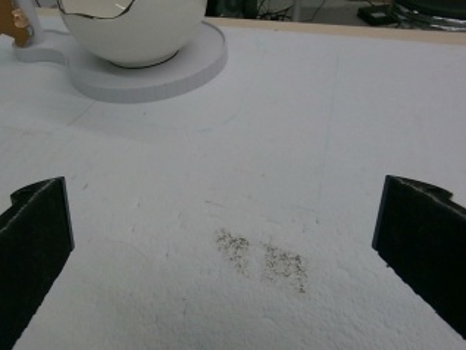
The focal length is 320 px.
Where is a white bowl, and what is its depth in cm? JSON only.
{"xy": [134, 33], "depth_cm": 25.4}
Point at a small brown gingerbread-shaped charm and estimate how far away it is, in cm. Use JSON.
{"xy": [9, 22], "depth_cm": 34.1}
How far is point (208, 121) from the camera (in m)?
0.258
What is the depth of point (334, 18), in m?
1.943
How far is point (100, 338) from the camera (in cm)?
14.9
